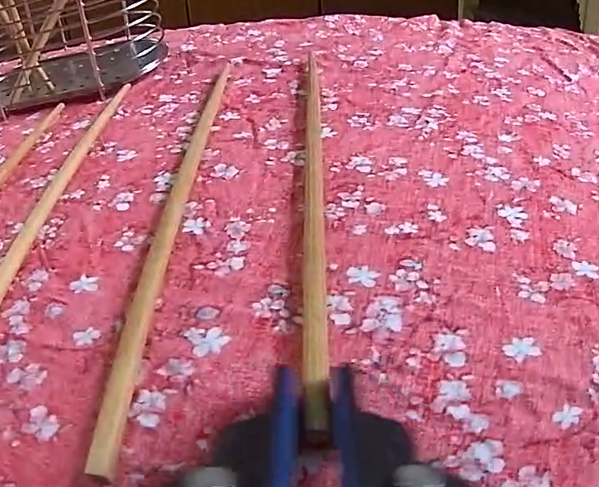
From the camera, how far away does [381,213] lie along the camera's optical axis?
0.18 metres

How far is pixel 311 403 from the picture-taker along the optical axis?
120 millimetres

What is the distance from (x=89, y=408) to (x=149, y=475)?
28 mm

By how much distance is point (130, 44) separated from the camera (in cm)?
28.8

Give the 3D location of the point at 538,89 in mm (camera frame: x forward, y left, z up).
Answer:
(279, -146, 96)

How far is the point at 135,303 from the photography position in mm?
149

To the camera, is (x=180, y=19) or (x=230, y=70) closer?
(x=230, y=70)

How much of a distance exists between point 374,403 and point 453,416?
0.067 ft

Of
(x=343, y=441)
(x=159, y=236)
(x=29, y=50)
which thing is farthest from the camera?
(x=29, y=50)

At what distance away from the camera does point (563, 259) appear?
6.28 inches

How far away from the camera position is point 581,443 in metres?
0.11

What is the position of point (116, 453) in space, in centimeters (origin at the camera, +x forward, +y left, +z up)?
(11.2, 4.5, -5.1)

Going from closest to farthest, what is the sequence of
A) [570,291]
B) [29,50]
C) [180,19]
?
[570,291], [29,50], [180,19]

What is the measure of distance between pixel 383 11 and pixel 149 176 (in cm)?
130.0

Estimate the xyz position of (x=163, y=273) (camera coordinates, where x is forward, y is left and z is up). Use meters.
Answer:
(0.163, 0.045, -0.010)

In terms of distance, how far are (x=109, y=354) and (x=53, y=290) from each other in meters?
0.04

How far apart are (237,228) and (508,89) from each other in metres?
0.20

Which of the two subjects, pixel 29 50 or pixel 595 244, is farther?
pixel 29 50

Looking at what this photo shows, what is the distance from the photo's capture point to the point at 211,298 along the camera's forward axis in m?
0.15

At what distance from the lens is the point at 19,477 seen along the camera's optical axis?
10.7cm

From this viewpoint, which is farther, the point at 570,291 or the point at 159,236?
the point at 159,236

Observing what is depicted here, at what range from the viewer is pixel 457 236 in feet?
0.56
